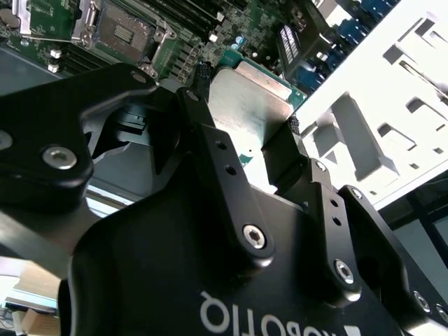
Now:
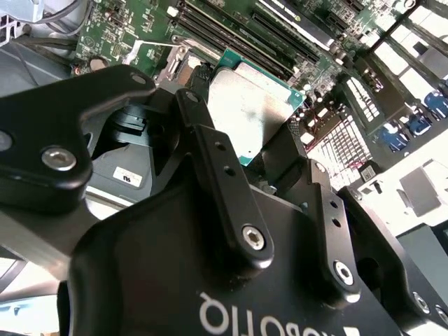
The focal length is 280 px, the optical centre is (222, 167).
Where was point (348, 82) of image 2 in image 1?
[281, 31]
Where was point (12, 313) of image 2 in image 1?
out of view
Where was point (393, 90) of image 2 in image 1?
[313, 25]
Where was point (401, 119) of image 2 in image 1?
[318, 55]
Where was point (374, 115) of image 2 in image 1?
[294, 55]
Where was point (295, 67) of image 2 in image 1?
[220, 15]
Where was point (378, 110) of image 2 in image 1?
[297, 49]
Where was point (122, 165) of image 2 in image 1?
hidden
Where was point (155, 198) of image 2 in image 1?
on the gripper
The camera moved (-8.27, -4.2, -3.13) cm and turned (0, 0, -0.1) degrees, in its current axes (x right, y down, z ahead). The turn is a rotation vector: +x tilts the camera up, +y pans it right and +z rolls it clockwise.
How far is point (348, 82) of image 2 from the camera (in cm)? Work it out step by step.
Same point in image 1: (281, 31)
Lens distortion: small
Corrected for the turn = (281, 31) rotated by (0, 0, 0.1) degrees = (281, 31)
Disparity in x = 281 - 348 = -67 px
Pixels from centre = 281 - 222 = 59 px
Depth = (focal length * move right - pixels from centre * move ahead) / disparity = (280 * (-8.27) - 59 * (-3.13)) / (-67) = (-2315.6 - (-184.67)) / (-67) = -2130.93 / (-67) = 31.8 cm
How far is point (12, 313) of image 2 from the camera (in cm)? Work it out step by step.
Same point in image 1: out of view, so can't triangulate
Depth ≈ 32.4 cm
